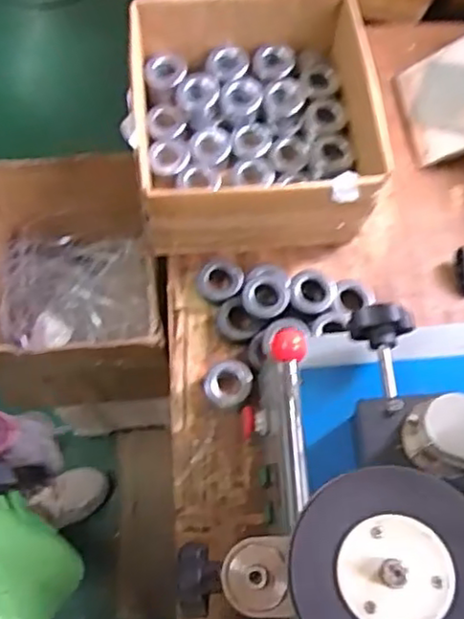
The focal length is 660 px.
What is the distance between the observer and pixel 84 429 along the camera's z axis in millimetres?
1431

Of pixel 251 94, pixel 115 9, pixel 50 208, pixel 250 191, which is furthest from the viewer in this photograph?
pixel 115 9

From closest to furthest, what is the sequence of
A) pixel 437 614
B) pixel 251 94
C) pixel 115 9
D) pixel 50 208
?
pixel 437 614
pixel 251 94
pixel 50 208
pixel 115 9

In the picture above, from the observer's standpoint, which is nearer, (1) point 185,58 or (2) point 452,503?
(2) point 452,503

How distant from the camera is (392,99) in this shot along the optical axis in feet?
3.63

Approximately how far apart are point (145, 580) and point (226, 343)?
0.69m

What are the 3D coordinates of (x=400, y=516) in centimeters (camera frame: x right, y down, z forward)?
(11.0, 13.5, 43.4)

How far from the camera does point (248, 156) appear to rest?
0.98 meters

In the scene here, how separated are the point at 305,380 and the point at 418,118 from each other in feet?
1.78

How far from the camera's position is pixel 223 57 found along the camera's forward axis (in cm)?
99.1

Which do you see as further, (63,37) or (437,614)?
(63,37)

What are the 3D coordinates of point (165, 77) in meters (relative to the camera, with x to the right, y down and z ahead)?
(-0.099, -0.347, 0.978)

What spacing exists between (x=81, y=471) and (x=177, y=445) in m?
0.60

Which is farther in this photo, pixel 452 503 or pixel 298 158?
pixel 298 158

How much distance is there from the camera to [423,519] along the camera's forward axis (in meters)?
0.43

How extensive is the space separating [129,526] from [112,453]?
0.522ft

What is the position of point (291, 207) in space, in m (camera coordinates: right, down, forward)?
(0.076, -0.132, 0.845)

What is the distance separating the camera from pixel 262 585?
0.53 m

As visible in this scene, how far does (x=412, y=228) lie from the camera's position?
1.01 m

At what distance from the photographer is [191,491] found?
0.85 m

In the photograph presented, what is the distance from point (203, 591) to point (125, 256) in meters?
0.72

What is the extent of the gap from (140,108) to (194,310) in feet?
0.93

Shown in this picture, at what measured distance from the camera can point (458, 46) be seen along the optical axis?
1026 mm
